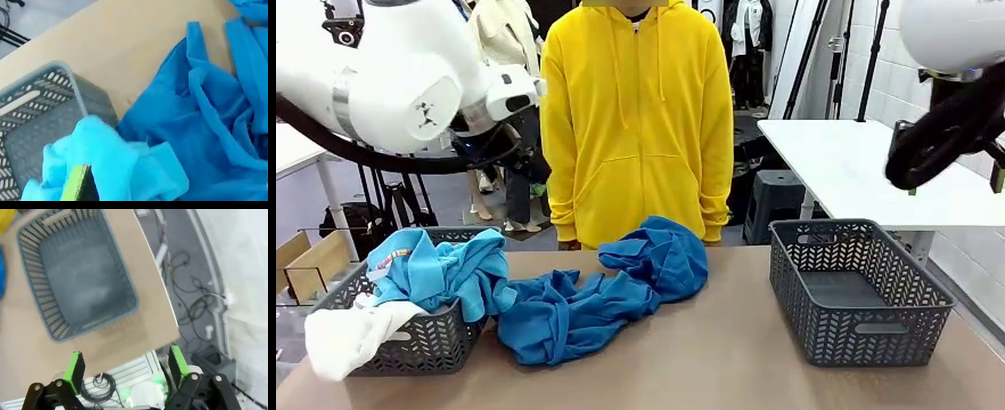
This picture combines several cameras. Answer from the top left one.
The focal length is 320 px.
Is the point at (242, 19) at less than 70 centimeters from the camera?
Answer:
yes
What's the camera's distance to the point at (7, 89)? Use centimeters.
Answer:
37.9 centimeters
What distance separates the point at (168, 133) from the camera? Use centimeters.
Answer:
39.3 centimeters
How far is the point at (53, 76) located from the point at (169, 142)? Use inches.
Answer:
6.3 inches
